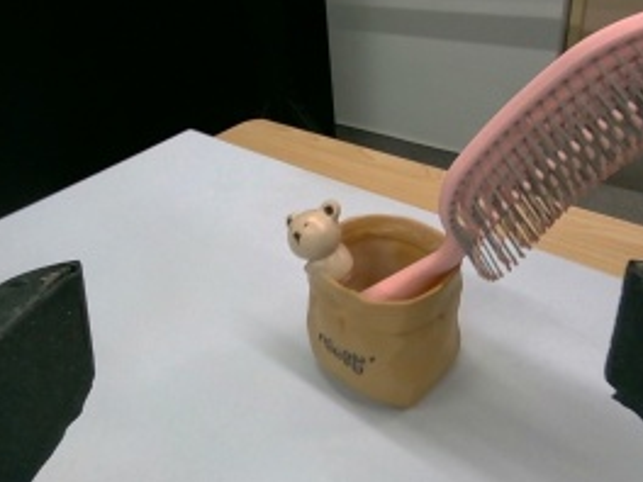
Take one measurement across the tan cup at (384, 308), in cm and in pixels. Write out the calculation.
Real span ≈ 10.4 cm
Opposite edges: (364, 215), (406, 408)
Span in pixels = √((406 - 364)² + (408 - 215)²) = 198 px
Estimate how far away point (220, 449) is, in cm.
27.5
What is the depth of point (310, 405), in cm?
29.0
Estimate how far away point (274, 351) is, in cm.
32.7
